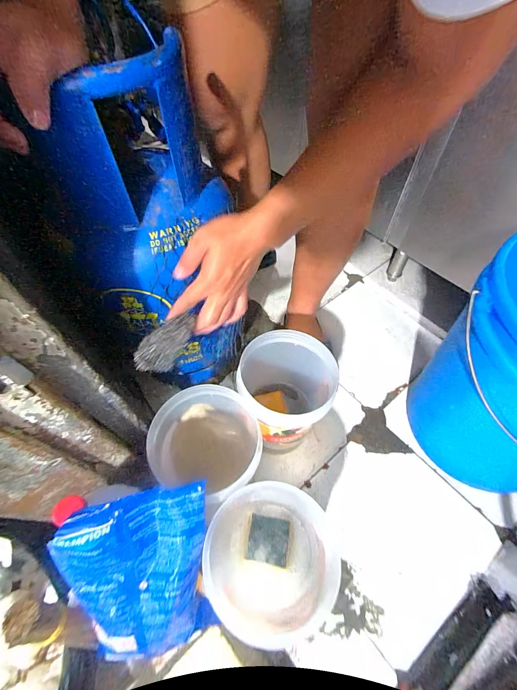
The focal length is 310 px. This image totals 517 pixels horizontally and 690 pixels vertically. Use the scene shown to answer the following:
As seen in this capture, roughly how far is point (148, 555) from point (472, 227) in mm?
861

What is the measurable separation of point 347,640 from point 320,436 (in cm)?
32.3

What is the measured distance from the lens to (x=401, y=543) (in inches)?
21.72

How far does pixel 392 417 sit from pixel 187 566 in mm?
544

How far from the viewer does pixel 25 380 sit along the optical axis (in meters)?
0.28

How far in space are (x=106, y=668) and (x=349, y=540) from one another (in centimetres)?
50.2

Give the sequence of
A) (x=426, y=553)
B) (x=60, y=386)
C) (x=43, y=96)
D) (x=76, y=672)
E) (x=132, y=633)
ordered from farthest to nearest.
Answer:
(x=426, y=553)
(x=76, y=672)
(x=132, y=633)
(x=60, y=386)
(x=43, y=96)

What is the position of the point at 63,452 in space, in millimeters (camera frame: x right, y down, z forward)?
(-233, 129, 363)

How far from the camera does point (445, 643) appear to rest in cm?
46.6

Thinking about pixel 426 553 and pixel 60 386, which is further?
pixel 426 553

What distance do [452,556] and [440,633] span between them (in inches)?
4.55

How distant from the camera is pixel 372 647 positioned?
47.2 centimetres

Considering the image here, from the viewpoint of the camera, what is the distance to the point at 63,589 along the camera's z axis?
1.507 ft

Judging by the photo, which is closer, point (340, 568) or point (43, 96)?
point (43, 96)

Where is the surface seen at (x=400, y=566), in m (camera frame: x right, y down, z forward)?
(0.248, 0.386, 0.529)

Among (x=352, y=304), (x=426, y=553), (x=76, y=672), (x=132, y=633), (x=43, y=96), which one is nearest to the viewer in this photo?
(x=43, y=96)

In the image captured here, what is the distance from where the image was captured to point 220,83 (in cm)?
47.7

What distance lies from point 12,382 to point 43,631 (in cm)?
32.6

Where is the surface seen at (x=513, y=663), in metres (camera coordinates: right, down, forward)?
(0.338, 0.423, 0.402)

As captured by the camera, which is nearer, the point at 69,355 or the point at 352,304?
the point at 69,355

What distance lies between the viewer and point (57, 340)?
0.30m

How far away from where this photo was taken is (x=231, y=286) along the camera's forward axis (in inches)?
15.40

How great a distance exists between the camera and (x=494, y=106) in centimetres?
61.8
